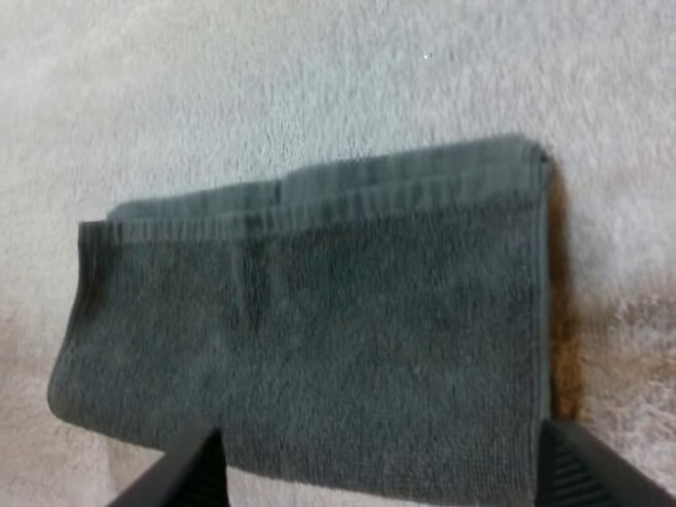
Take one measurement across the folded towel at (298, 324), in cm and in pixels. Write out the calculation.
Physical size ≈ 14.6 cm
Edges: (298, 481), (299, 170)
Size in pixels = √((299 − 298)² + (481 − 170)²) = 311 px
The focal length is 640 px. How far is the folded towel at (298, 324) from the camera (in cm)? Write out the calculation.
Distance = focal length × physical size ÷ size in pixels = 640 × 14.6 ÷ 311 = 30.0 cm
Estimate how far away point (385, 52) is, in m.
0.295
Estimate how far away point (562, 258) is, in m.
0.243
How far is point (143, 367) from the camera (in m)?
0.362
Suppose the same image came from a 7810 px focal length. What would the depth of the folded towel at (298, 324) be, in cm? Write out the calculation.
Distance = focal length × physical size ÷ size in pixels = 7810 × 14.6 ÷ 311 = 366.6 cm
